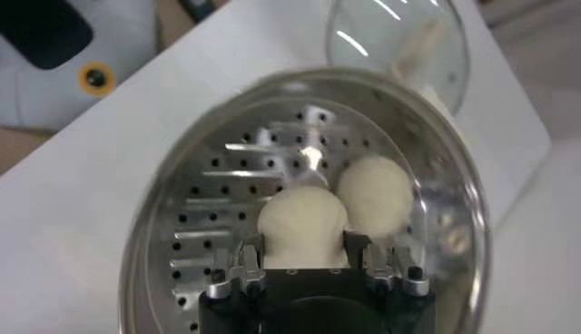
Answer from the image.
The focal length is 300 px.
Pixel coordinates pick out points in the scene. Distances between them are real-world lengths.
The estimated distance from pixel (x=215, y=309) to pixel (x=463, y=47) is 61 cm.
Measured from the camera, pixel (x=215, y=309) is 14 cm away.
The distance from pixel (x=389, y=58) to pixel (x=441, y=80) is 11 cm.
